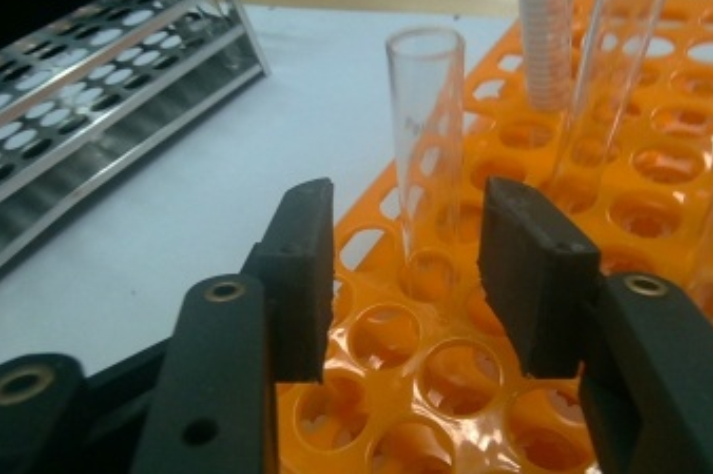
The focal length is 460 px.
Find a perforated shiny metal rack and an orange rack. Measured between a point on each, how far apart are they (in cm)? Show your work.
Perforated shiny metal rack: pixel (47, 116), depth ~ 27.1 cm
Orange rack: pixel (427, 405), depth ~ 10.7 cm
Gap across the image ~ 23.2 cm
Depth gap = 27.1 - 10.7 = 16.4 cm
Distance = sqrt(gap across the image**2 + depth gap**2) = sqrt(23.2**2 + 16.4**2) = 28.4 cm
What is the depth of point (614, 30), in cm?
10.7
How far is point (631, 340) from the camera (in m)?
0.06
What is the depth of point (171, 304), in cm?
21.3
